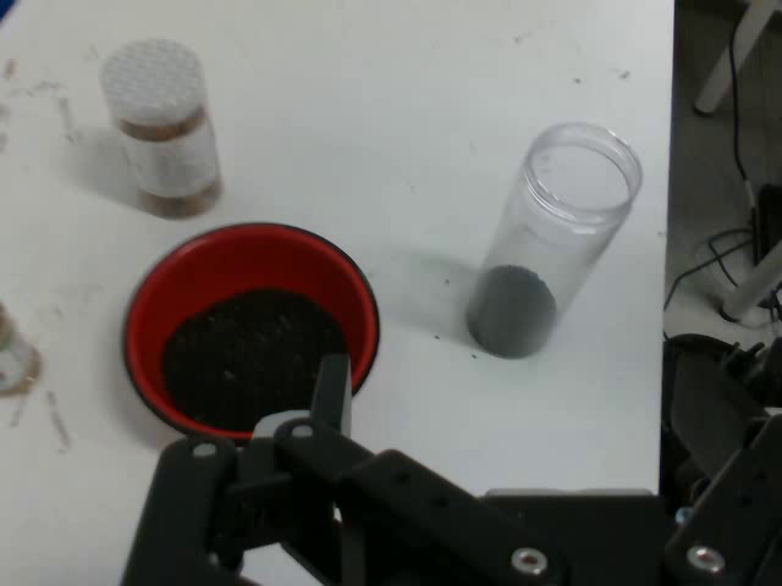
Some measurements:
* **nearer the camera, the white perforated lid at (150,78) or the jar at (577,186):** the jar
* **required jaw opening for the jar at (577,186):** 2.3 inches
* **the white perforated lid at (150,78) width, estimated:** 2.4 inches
